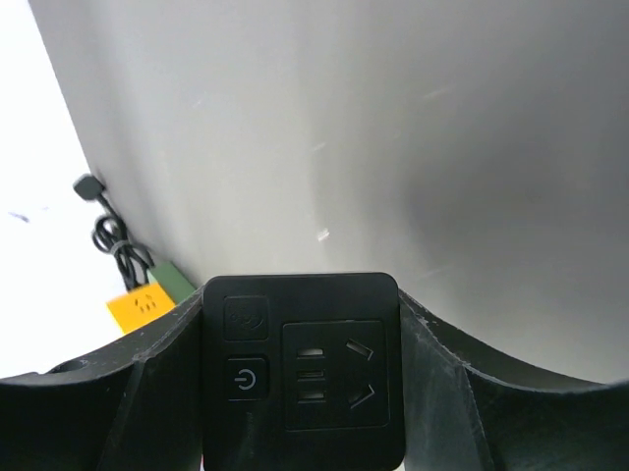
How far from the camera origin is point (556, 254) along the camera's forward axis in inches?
5.17

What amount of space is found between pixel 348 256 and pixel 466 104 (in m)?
0.105

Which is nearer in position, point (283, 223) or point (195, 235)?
point (283, 223)

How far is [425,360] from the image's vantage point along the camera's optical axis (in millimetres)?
88

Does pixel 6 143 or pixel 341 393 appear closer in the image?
pixel 341 393

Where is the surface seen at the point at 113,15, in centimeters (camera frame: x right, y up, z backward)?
(-18.0, 20.1, -34.1)

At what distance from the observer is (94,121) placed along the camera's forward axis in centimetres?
51.6

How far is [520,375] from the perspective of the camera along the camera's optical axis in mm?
66

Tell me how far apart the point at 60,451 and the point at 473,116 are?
5.65 inches

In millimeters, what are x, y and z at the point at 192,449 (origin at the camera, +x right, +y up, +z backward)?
(-31, -54, -97)

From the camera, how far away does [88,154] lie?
24.24 inches

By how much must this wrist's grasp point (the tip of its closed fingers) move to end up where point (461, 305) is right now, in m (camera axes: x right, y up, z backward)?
(0.069, -0.010, -0.021)

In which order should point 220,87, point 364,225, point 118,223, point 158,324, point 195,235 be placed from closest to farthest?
point 158,324 → point 364,225 → point 220,87 → point 195,235 → point 118,223

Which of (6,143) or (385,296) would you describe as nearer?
(385,296)

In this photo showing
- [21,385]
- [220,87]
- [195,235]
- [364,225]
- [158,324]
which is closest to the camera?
[21,385]

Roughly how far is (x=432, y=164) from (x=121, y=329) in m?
0.364

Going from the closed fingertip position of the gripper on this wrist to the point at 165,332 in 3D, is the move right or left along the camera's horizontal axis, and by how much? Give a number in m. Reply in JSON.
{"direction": "left", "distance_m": 0.032}

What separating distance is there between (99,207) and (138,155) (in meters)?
0.364

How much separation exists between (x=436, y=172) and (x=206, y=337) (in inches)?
4.22

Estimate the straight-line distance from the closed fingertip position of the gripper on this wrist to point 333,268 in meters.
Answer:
0.084

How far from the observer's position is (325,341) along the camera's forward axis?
111mm

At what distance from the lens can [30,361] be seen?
2.369 feet

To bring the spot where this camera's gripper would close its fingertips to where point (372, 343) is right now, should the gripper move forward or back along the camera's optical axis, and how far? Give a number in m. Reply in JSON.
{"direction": "back", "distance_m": 0.038}

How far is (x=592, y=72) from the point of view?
106 millimetres

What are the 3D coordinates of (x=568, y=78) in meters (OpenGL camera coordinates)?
(0.074, 0.047, -0.111)

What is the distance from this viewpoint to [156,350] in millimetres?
81

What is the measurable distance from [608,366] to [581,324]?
0.054 feet
